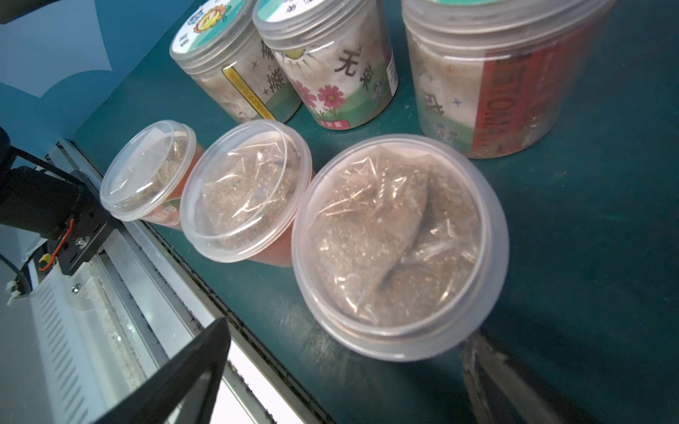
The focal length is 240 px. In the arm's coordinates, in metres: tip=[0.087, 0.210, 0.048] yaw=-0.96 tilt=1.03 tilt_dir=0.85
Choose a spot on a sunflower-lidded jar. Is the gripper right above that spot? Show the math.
Sunflower-lidded jar: at (326, 39)
Going straight down, the gripper lands at: (340, 336)
Offset right in the image ≈ 0.002 m
Offset up in the image ≈ 0.149 m
Image right, in the arm's axes = (cos(yaw), sin(yaw)) = (cos(-0.96), sin(-0.96)) = (0.574, -0.819)
Image up, in the arm's axes = (-sin(yaw), cos(yaw)) = (0.819, 0.574)
Move = offset right × image right + offset up × image up = 0.002 × (0.574, -0.819) + 0.149 × (0.819, 0.574) = (0.123, 0.084) m
Target = tip + move = (0.087, 0.210) + (0.123, 0.084) = (0.210, 0.294) m
Length of the move = √(0.123² + 0.084²) = 0.149 m
Lined up (within 0.02 m)? 0.149 ≥ 0.02, so no
